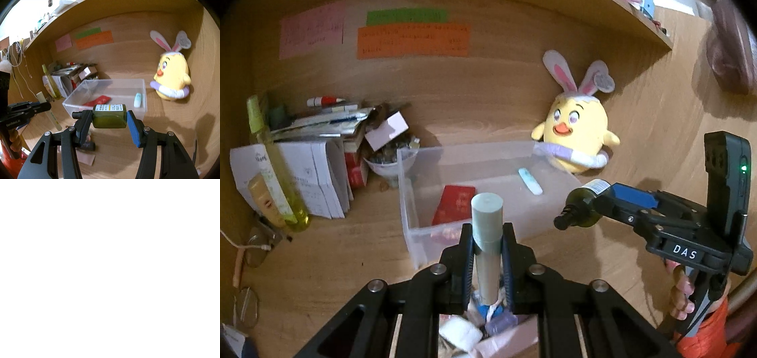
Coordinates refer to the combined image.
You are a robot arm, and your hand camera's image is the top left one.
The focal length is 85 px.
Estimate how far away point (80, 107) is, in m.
0.23
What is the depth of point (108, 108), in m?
0.12
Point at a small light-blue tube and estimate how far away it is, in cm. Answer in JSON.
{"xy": [137, 99], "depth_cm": 29.4}
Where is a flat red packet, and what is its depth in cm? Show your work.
Location: (99, 101)
Opposite edges: (84, 104), (111, 97)
Apparent span = √((111 − 84)² + (104 − 97)²) = 28 px
Real span ≈ 11.1 cm
Distance from the camera = focal length × real span ÷ apparent span = 85 × 11.1 ÷ 28 = 33.7 cm
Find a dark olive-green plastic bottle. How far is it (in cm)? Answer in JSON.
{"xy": [110, 117], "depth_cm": 11.8}
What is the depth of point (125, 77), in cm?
42.4
